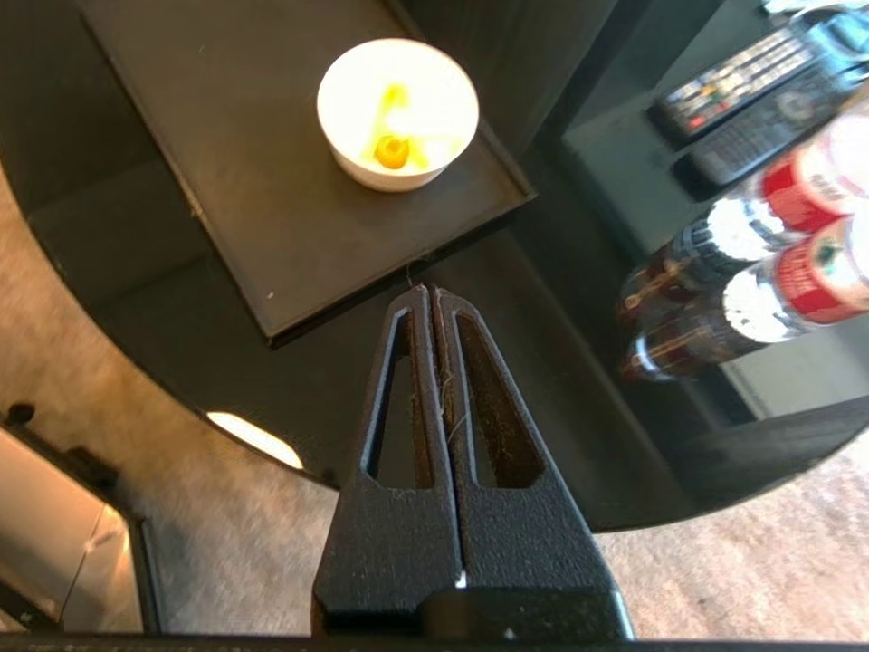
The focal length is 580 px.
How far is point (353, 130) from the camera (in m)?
0.475
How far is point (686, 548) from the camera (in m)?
0.869
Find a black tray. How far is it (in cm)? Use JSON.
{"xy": [220, 62], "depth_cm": 48.8}
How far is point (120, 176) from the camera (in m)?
0.453
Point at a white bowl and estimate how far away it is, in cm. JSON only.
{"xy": [385, 62], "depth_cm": 46.2}
